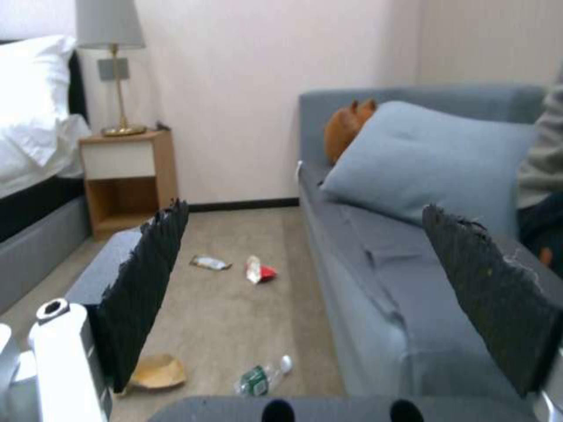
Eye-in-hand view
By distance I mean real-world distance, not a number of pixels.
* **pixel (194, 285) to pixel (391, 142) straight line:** 0.895 m.
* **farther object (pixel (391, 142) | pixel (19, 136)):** Pixel (19, 136).
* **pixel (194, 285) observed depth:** 1.236 m.
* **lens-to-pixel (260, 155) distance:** 1.911 m.
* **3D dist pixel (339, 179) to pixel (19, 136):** 1.304 m.
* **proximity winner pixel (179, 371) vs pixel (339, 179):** Pixel (179, 371).
